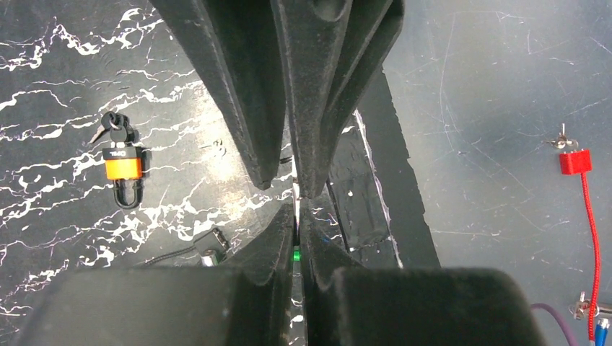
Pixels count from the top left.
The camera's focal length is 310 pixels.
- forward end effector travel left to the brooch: Not in view.
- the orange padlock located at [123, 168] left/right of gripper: Left.
